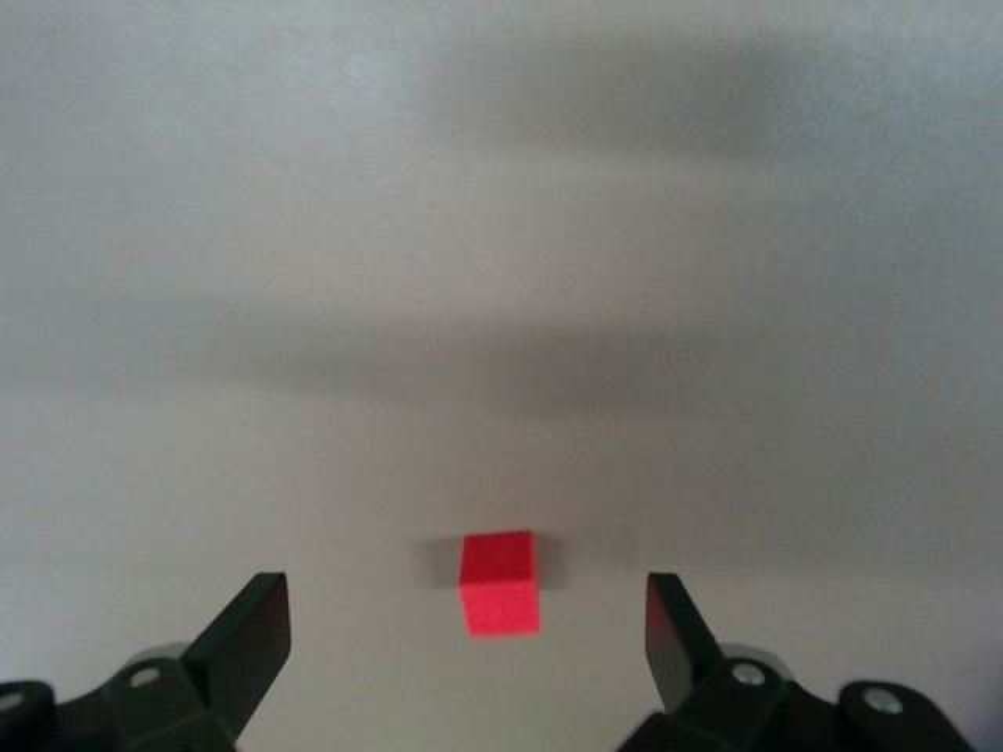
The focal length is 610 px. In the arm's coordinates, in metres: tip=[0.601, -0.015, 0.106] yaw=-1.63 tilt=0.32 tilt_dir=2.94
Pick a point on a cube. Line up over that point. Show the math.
Cube: pixel (499, 582)
Spot straight below the gripper: (493, 426)
Offset right in the image ≈ 0.002 m
Offset up in the image ≈ -0.067 m
Image right, in the arm's axes = (cos(yaw), sin(yaw)) = (cos(-1.63), sin(-1.63)) = (-0.059, -0.998)
Image up, in the arm's axes = (-sin(yaw), cos(yaw)) = (0.998, -0.059)
Move = offset right × image right + offset up × image up = 0.002 × (-0.059, -0.998) + (-0.067) × (0.998, -0.059) = (-0.067, 0.002) m
Target = tip + move = (0.601, -0.015) + (-0.067, 0.002) = (0.534, -0.013) m
Distance to move = √((-0.067)² + 0.002²) = 0.067 m
Lined up to begin with (within 0.02 m)? 0.067 ≥ 0.02, so no
